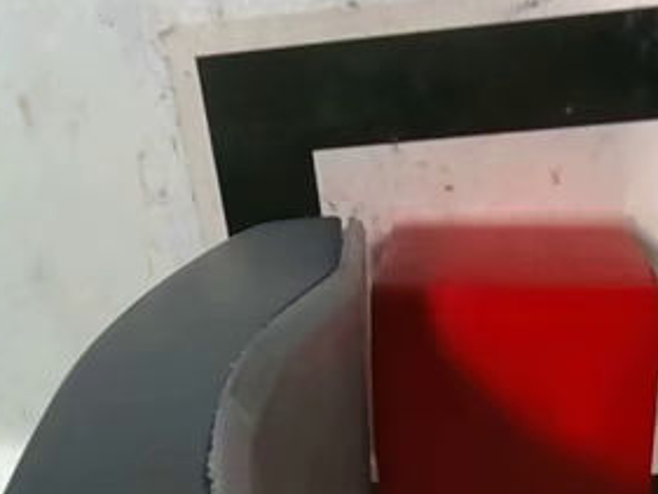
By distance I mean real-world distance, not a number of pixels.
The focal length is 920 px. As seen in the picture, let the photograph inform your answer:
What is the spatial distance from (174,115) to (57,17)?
26 mm

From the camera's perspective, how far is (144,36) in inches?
6.32

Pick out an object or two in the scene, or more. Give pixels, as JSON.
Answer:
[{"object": "red cube", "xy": [516, 385]}]

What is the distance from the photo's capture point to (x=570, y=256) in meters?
0.140

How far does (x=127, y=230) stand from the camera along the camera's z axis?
17.4 cm

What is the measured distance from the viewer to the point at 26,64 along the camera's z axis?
16.5cm

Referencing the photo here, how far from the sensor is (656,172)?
6.10 inches

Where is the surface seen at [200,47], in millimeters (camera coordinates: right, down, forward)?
(-22, -34, 160)

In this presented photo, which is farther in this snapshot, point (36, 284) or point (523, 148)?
point (36, 284)

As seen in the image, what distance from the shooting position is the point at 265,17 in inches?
6.15

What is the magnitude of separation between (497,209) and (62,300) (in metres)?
0.086

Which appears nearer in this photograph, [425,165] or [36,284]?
[425,165]

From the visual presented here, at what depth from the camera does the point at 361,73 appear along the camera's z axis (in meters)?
0.157

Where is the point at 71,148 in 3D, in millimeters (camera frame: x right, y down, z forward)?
(-47, -18, 170)

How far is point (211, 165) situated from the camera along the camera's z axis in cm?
16.7

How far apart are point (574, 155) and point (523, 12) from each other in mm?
25
